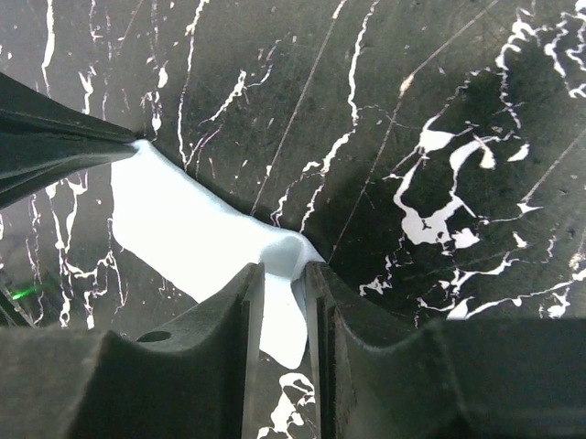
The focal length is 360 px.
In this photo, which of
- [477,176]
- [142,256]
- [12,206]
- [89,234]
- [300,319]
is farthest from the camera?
[12,206]

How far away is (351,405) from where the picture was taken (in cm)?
6.7

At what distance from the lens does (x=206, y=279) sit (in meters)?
0.190

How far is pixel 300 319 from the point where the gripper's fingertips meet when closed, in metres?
0.033

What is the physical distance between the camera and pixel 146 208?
19.9 centimetres

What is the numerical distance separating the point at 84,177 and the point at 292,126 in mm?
159

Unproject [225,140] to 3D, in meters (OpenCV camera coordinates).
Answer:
(-0.030, -0.036, 0.159)

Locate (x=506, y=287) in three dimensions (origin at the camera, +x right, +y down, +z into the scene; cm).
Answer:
(6.9, 2.1, 11.6)

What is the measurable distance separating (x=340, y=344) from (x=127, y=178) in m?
0.168

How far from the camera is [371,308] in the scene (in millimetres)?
92

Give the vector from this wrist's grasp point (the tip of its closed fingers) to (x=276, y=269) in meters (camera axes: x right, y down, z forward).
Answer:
(0.000, 0.004, 0.011)

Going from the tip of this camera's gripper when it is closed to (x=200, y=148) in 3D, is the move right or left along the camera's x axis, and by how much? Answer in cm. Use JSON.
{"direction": "left", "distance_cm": 3.6}

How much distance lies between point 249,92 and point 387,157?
0.203 feet

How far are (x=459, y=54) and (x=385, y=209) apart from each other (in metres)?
0.053

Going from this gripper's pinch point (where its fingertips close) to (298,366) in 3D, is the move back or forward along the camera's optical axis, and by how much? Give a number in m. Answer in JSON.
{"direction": "forward", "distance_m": 0.028}

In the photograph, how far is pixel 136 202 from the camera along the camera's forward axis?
8.01 inches

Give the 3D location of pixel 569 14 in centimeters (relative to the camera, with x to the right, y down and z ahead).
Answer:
(6.9, -5.2, 8.9)

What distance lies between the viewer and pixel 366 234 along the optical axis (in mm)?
137

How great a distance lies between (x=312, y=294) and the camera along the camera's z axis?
13.9 cm

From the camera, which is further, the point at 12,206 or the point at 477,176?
the point at 12,206

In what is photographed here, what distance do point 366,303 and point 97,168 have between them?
19.1 cm

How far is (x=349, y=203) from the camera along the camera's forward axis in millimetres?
136

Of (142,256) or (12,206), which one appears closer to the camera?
(142,256)

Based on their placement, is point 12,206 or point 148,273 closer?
point 148,273

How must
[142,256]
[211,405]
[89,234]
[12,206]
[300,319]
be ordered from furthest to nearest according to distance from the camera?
[12,206]
[89,234]
[142,256]
[300,319]
[211,405]

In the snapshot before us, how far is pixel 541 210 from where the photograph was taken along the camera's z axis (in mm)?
105

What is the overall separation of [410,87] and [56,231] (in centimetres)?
27.3
